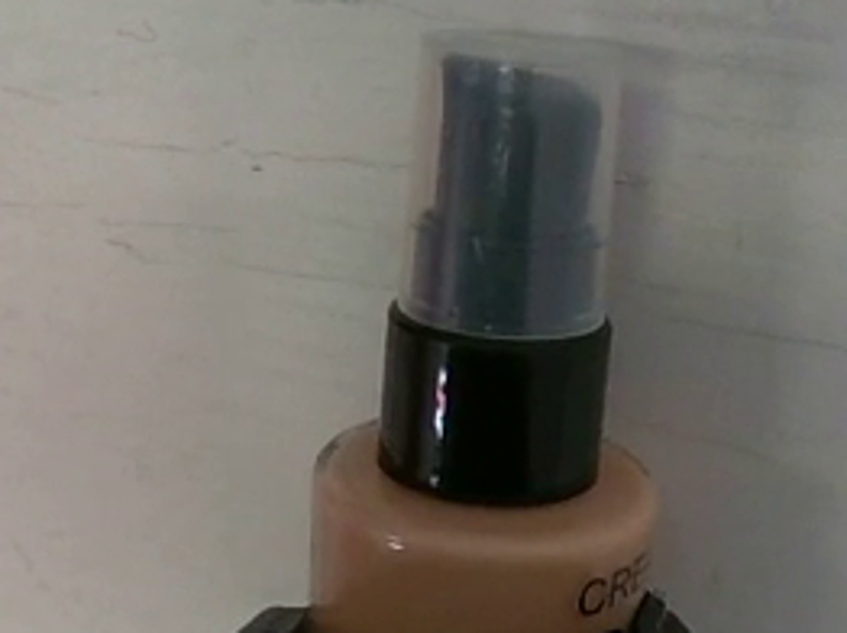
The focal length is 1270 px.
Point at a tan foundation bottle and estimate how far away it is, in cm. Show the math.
Position in the image: (483, 531)
Edge pixels: (314, 493), (654, 503)
Apparent size = √((654 - 314)² + (503 - 493)²) = 340 px
Real size ≈ 3.4 cm
Distance = focal length · real size / apparent size = 1270 · 3.4 / 340 = 12.7 cm
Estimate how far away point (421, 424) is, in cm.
12.1
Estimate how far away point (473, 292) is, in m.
0.116
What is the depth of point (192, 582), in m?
0.173
